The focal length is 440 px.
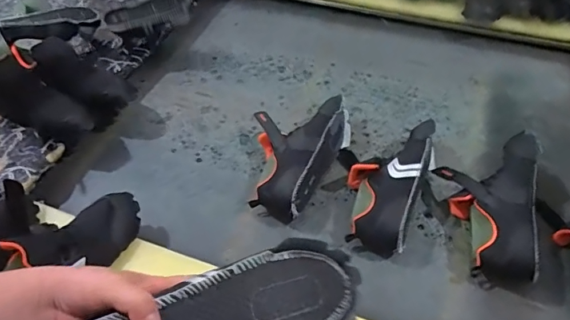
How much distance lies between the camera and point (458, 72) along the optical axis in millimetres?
960

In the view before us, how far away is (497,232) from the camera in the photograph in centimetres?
65.3

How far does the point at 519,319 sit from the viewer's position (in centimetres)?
63.5

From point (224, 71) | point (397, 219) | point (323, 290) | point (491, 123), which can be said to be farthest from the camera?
point (224, 71)

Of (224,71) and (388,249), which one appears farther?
(224,71)

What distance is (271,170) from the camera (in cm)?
78.0

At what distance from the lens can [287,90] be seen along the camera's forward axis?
0.959m

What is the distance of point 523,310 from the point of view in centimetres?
64.4

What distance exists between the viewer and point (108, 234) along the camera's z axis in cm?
68.7

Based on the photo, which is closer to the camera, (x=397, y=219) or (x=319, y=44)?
(x=397, y=219)

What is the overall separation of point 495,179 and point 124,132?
0.718m

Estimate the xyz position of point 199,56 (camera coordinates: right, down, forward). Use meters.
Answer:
(-0.203, -0.248, 1.050)

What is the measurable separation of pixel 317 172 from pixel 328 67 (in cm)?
33.3

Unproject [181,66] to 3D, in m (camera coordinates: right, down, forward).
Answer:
(-0.241, -0.219, 1.024)

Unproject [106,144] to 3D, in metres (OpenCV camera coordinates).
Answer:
(-0.368, -0.032, 0.909)

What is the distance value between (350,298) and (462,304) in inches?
11.90

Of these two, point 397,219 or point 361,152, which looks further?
point 361,152

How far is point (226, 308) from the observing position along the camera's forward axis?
38.9 cm

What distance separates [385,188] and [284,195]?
167mm

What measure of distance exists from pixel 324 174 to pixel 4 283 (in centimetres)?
55.1

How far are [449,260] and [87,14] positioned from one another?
0.912 meters

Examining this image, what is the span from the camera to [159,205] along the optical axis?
796 mm

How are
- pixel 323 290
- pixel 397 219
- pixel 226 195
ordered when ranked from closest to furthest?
1. pixel 323 290
2. pixel 397 219
3. pixel 226 195
